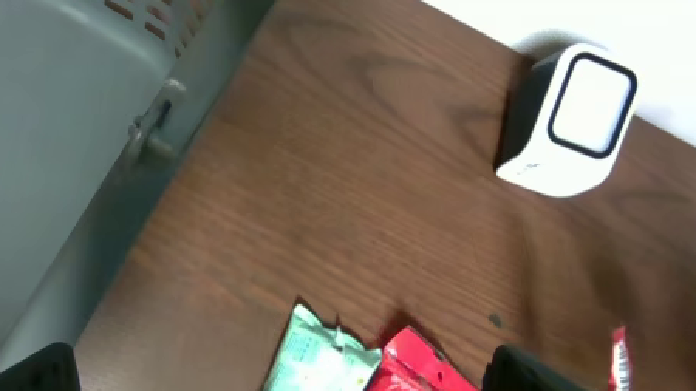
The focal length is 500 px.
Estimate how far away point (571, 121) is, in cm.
44.5
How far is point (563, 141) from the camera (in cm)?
44.6
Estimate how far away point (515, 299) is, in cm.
47.9
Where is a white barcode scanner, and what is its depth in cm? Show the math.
Pixel: (571, 110)
Edge pixels: (539, 193), (594, 47)
Span in pixels = sqrt((594 - 539)**2 + (193 - 47)**2) = 156 px
Real span ~ 14.1 cm
Depth = focal length * real span / span in pixels = 500 * 14.1 / 156 = 45.2 cm
